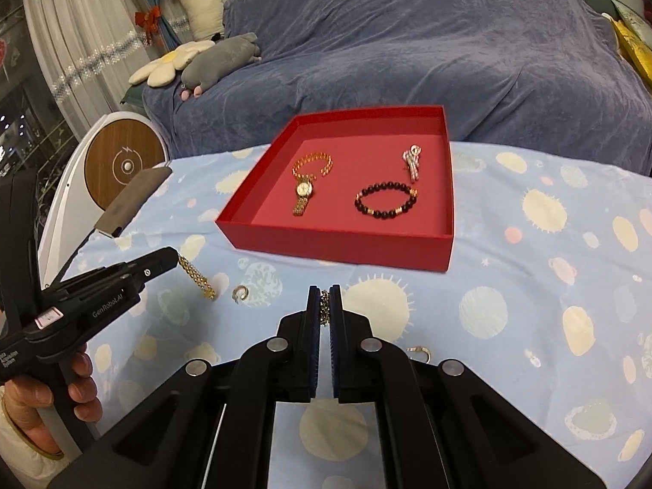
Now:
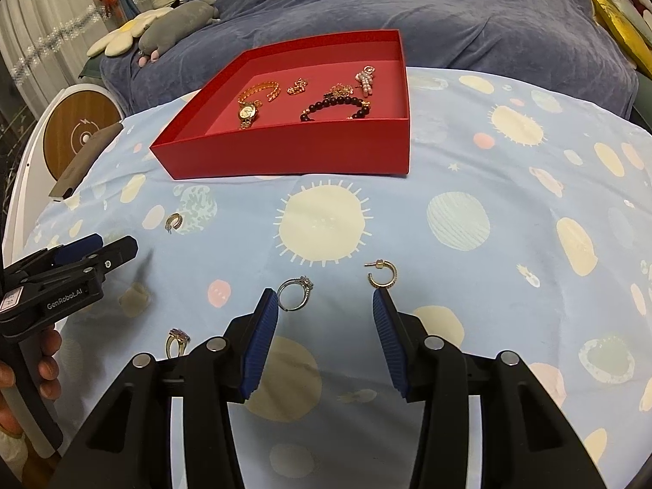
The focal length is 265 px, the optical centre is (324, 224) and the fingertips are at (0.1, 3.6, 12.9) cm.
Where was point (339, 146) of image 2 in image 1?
[393, 250]
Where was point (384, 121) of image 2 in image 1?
[434, 238]
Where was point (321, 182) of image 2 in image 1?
[375, 275]
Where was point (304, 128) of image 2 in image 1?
[363, 234]
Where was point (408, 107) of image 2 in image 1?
[453, 207]
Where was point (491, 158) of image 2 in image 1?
[518, 254]
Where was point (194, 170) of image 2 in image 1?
[255, 245]
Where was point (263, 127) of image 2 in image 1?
[326, 230]
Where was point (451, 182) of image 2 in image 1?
[481, 278]
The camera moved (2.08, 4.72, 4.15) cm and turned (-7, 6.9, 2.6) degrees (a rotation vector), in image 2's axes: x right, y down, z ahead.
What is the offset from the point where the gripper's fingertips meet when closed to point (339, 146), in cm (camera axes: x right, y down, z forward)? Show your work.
Match in image 1: (393, 250)
Lens distortion: small
Without the rotation = (393, 250) rotated by (7, -6.9, -2.6) degrees = (360, 215)
Disparity in y = 215 − 146 = 69 px
Pixels from centre = 215 − 224 = -9 px
Depth = (focal length × move down − pixels from centre × move ahead) / disparity = (265 × 4.72 − (-9) × 4.15) / 69 = (1250.8 − (-37.35)) / 69 = 1288.15 / 69 = 18.7 cm
Right of the camera ≈ 1.1 cm
Down from the camera ≈ -5.7 cm
From the fingertips = (right, down, depth) − fingertips = (1.1, -5.7, 18.7) − (0.1, 3.6, 12.9) = (1.0, -9.3, 5.8) cm
Between the fingers? no
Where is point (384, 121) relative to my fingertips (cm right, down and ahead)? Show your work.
Match in image 1: (434, 238)
Lens distortion: too large to triangulate
Depth ≈ 15.2 cm
Right of the camera ≈ 3.7 cm
Down from the camera ≈ -6.4 cm
From the fingertips = (right, down, depth) − fingertips = (3.7, -6.4, 15.2) − (0.1, 3.6, 12.9) = (3.6, -10.0, 2.3) cm
Between the fingers? no
